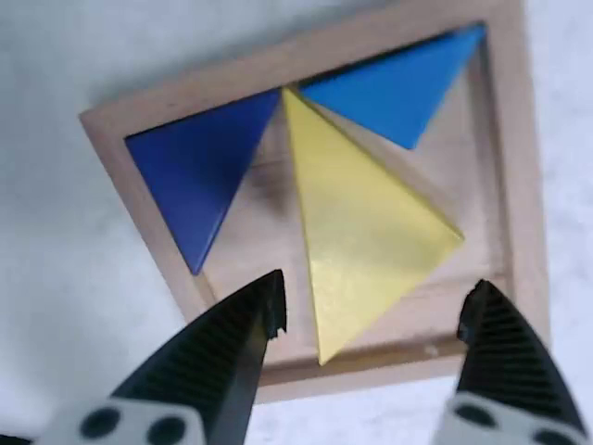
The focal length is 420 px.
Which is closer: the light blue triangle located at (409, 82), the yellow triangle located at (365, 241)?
Closer: the light blue triangle
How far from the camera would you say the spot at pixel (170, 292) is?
That's 158mm.
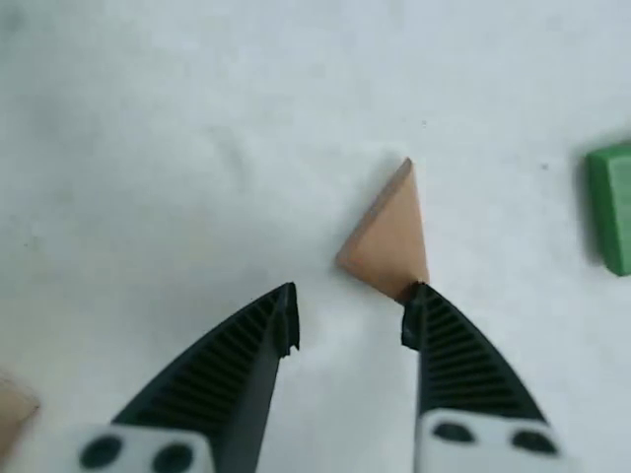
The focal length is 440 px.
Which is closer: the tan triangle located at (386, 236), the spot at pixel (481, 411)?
Closer: the spot at pixel (481, 411)
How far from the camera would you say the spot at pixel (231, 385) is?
That's 91mm.
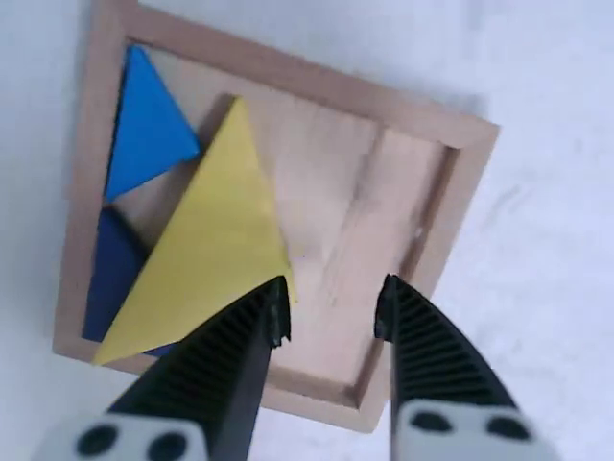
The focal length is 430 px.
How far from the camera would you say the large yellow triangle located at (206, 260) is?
That's 148mm.
